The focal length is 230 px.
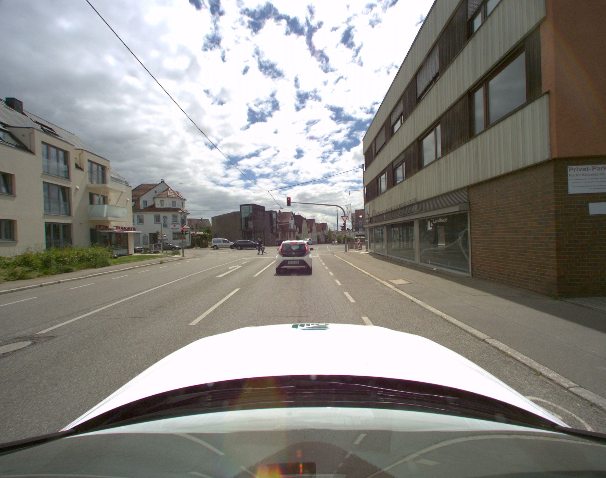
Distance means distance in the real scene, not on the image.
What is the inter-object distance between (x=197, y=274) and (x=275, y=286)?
518 cm

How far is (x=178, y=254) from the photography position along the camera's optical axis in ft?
86.7

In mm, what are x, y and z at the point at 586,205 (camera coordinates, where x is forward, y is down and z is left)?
(4936, -698, -6072)

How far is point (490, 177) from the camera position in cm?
645

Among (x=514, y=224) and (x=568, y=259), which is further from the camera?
(x=514, y=224)

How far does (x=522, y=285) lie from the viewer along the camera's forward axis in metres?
5.70

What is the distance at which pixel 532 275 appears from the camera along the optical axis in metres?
5.42

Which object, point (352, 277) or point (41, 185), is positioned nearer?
point (352, 277)

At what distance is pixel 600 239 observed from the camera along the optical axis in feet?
16.1

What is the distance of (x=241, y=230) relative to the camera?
2073 inches

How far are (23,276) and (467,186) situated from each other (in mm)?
18432

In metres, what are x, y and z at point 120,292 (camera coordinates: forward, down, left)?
(7.08, 1.70, 5.82)

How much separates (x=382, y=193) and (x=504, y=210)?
35.5 ft

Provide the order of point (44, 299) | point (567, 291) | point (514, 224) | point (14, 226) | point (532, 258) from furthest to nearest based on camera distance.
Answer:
point (14, 226) → point (44, 299) → point (514, 224) → point (532, 258) → point (567, 291)

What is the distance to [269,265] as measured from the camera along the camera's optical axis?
13364 mm

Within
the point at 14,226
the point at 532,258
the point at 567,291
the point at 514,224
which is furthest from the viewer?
the point at 14,226

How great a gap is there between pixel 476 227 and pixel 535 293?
102 inches

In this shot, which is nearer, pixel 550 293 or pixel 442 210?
pixel 550 293

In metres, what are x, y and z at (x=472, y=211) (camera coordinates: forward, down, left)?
(7.40, -0.84, -5.40)

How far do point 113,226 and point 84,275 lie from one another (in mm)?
13201

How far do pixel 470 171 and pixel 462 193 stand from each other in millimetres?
816

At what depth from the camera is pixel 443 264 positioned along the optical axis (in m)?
9.41

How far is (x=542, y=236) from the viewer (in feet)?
17.0
